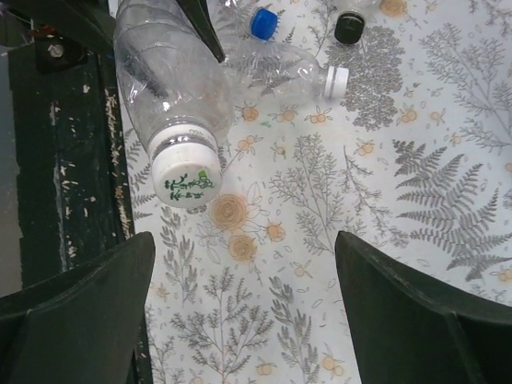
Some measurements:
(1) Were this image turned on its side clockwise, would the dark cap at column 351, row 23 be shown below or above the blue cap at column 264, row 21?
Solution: below
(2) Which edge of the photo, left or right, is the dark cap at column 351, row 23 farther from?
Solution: left
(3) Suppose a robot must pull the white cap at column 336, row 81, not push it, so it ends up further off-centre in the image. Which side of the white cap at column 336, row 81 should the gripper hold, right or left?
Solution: right
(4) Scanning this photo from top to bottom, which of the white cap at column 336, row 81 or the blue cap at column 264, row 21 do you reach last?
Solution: the white cap
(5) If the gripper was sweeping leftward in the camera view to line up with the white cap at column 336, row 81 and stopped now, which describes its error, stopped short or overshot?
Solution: overshot
